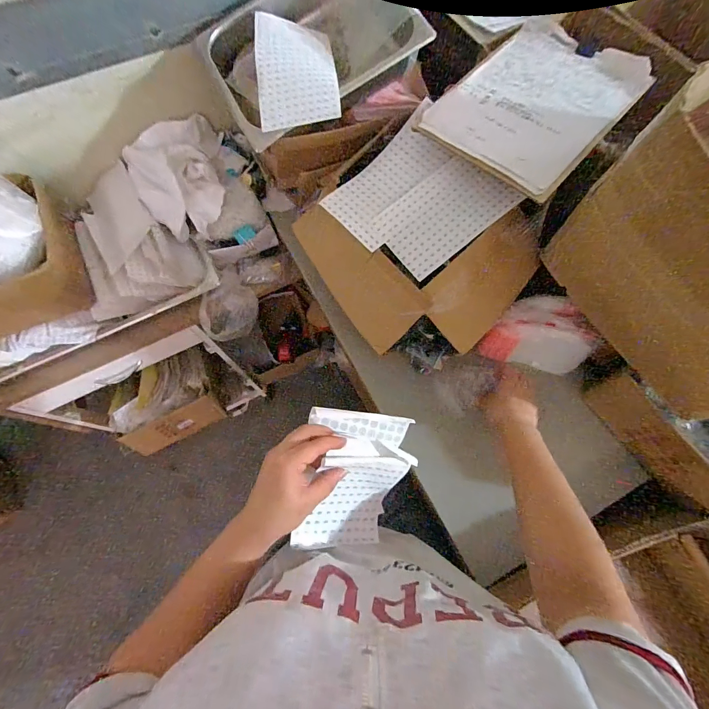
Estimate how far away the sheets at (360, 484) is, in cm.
42.7
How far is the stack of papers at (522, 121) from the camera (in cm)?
52.9
